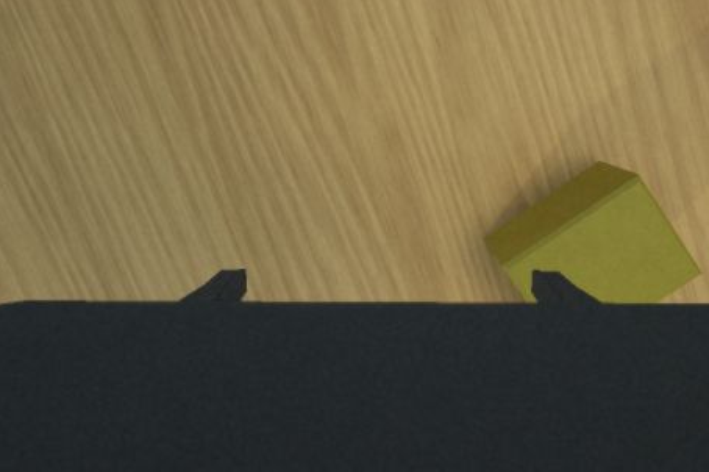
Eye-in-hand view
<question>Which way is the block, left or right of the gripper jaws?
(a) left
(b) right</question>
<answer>b</answer>
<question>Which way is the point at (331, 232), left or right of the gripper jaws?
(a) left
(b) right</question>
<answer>a</answer>
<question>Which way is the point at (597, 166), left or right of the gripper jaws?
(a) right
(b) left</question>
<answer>a</answer>
